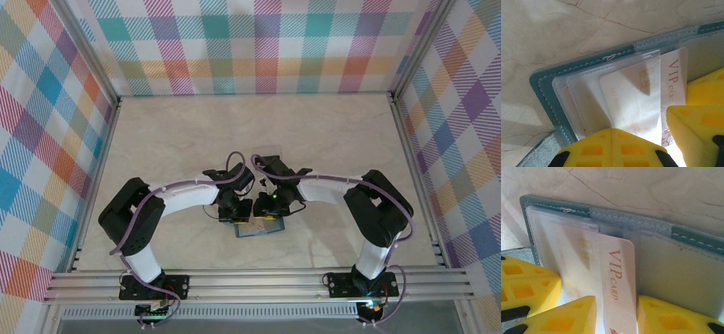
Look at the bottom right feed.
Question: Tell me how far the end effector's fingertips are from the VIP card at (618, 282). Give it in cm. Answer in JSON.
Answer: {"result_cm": 1.5}

